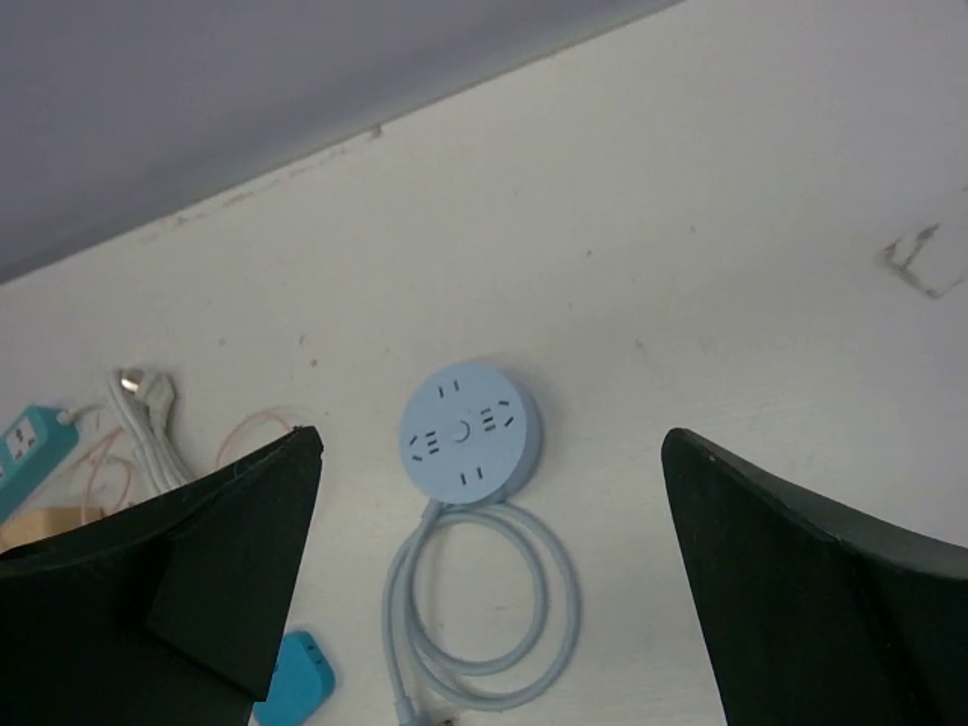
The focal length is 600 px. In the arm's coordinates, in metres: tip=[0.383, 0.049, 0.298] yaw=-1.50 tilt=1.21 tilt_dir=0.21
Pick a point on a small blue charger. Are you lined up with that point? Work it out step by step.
Small blue charger: pixel (304, 679)
Going straight down, the gripper lands at: (637, 518)
Error right in the picture ≈ -0.245 m
Error up in the picture ≈ -0.111 m
Picture right, in the arm's axes = (cos(yaw), sin(yaw)) = (cos(-1.50), sin(-1.50)) = (0.071, -0.997)
Picture up, in the arm's axes = (-sin(yaw), cos(yaw)) = (0.997, 0.071)
Move = error right * picture right + error up * picture up = -0.245 * (0.071, -0.997) + (-0.111) * (0.997, 0.071) = (-0.128, 0.236) m
Target = tip + move = (0.383, 0.049) + (-0.128, 0.236) = (0.255, 0.285) m
Length of the move = sqrt((-0.128)^2 + 0.236^2) = 0.268 m
Lined up (within 0.02 m)? 0.268 >= 0.02, so no
